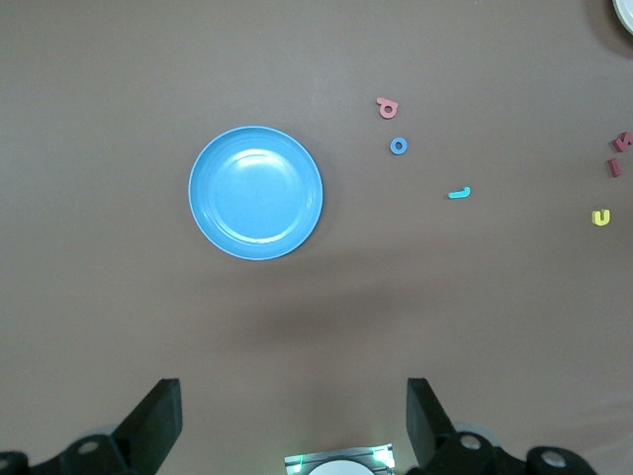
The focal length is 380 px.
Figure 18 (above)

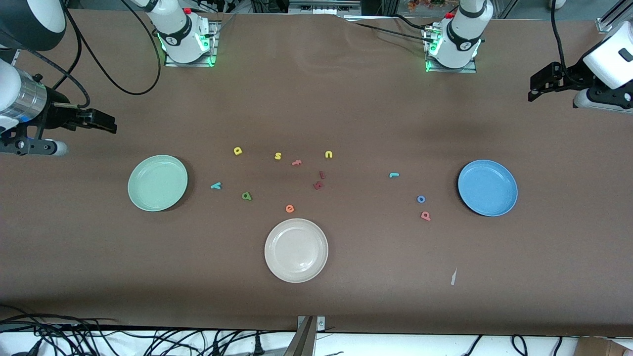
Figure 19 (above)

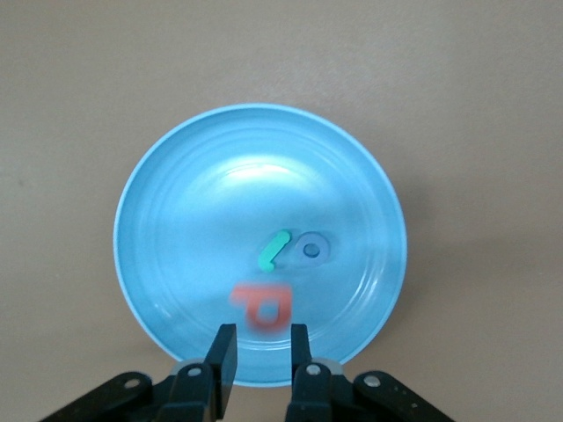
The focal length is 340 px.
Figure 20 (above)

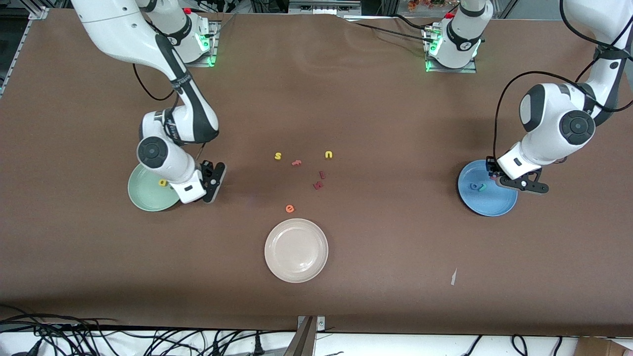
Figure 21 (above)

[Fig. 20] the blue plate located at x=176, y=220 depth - 0.24 metres
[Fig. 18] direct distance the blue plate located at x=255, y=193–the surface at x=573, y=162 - 0.49 metres
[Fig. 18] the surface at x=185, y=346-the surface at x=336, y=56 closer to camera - The surface at x=336, y=56
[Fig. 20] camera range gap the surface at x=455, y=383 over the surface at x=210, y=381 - 0.15 metres
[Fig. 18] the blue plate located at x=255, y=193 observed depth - 0.58 metres
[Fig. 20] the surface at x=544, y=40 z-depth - 0.22 metres
